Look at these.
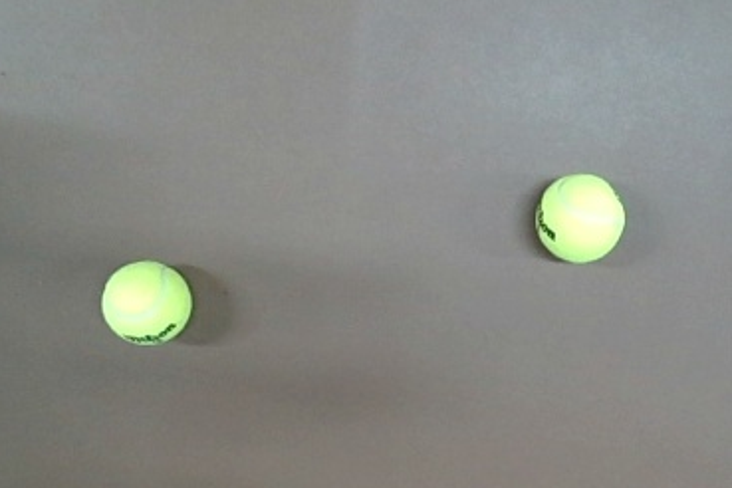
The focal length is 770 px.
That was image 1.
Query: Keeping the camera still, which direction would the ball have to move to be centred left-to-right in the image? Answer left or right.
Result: left
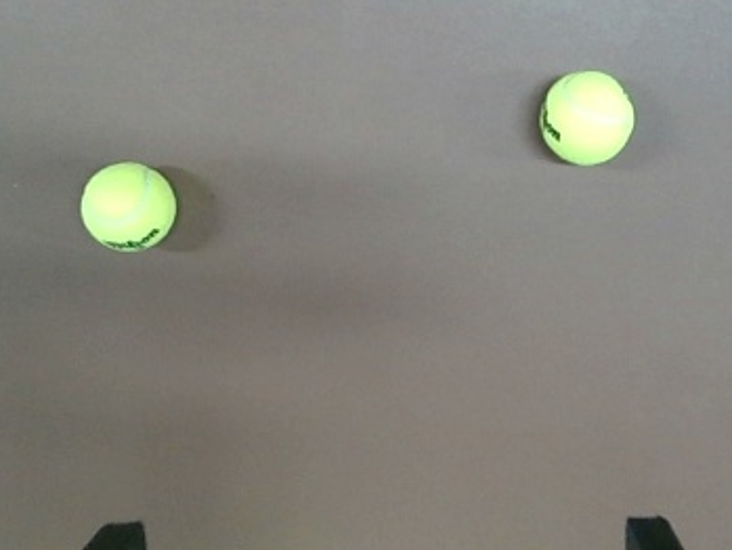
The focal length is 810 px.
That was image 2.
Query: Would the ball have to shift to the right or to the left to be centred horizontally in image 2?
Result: right
